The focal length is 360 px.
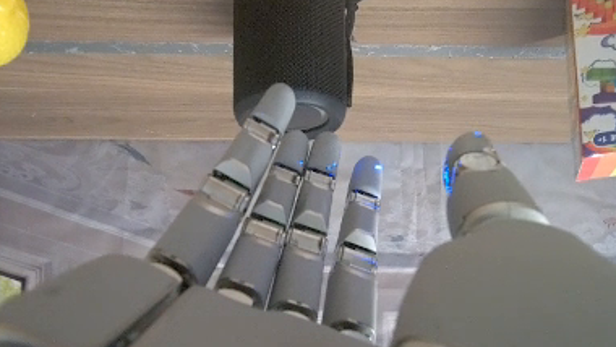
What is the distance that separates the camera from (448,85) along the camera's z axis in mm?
432

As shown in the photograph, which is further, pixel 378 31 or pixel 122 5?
pixel 378 31

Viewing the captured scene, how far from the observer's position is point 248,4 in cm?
24.5

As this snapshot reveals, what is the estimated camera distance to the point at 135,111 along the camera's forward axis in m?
0.486

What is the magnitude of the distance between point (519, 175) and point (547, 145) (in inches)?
3.21

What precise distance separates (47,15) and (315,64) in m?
0.235

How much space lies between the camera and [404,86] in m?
0.434

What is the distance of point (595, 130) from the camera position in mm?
254

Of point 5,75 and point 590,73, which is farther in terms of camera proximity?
point 5,75

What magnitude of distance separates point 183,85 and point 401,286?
0.404 meters

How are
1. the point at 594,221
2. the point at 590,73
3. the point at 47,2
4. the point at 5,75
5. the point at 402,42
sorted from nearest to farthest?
1. the point at 590,73
2. the point at 47,2
3. the point at 402,42
4. the point at 5,75
5. the point at 594,221

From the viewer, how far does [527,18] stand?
0.322 m

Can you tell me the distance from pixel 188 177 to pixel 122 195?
0.343 feet

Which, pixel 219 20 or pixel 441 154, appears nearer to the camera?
pixel 219 20

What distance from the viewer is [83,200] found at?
56.6 centimetres

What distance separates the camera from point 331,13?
24.3 centimetres

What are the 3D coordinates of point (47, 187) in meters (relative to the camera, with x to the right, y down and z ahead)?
(-0.403, 0.023, 0.569)

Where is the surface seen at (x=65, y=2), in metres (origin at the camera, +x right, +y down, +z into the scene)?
(-0.184, -0.117, 0.299)

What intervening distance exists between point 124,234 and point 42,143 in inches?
7.25

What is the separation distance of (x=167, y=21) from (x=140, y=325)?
0.307m

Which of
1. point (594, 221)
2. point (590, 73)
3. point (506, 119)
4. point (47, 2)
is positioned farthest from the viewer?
point (594, 221)

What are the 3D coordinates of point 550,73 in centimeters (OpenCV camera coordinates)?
(26.7, -9.9, 41.0)

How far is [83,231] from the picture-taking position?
55.6 centimetres
